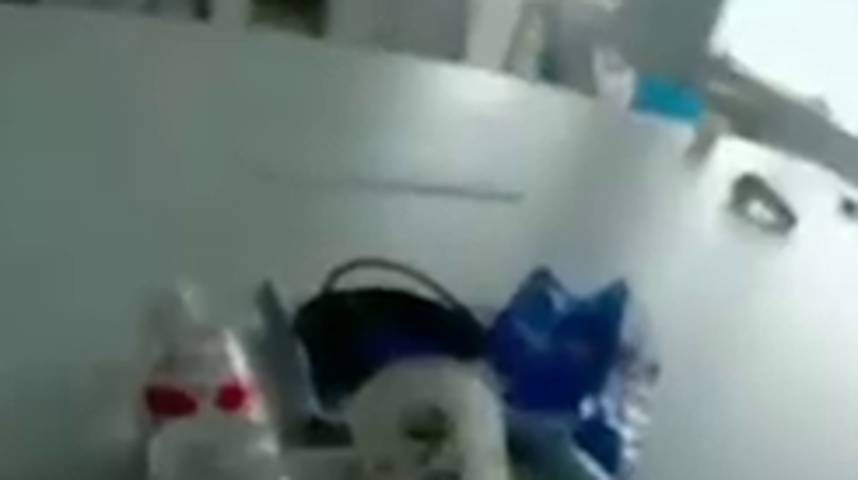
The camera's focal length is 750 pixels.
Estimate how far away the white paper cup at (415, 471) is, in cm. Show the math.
True size ~ 6.0 cm
Edge pixels: (363, 479), (505, 459)
Size in the image = sqrt((505 - 363)**2 + (479 - 459)**2) = 143 px
Depth = focal length * true size / size in the image = 750 * 6.0 / 143 = 31.5 cm
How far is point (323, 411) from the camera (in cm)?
37.0
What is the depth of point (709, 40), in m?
2.87
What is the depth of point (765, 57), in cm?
265.4
